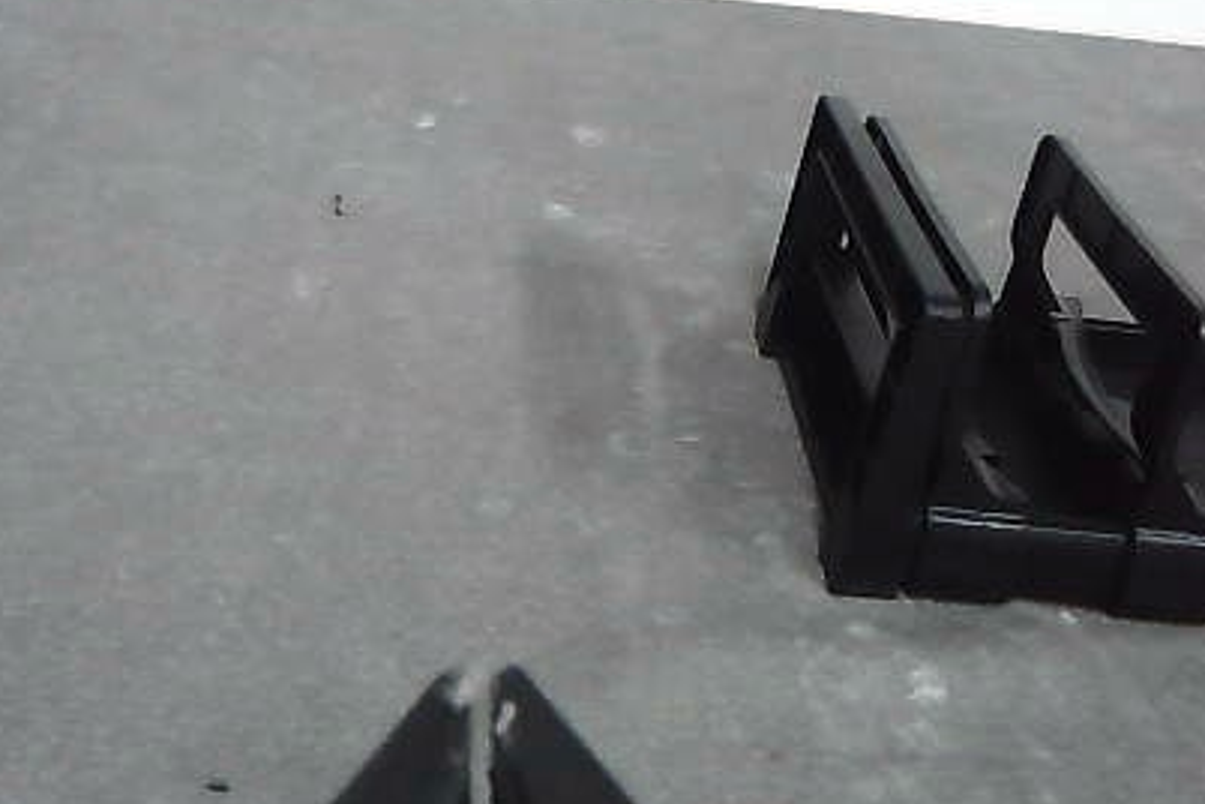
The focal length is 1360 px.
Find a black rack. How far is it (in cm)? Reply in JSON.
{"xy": [1161, 463], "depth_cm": 31.7}
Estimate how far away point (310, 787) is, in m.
0.257
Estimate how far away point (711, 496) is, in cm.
34.7
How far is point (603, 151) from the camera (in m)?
0.528
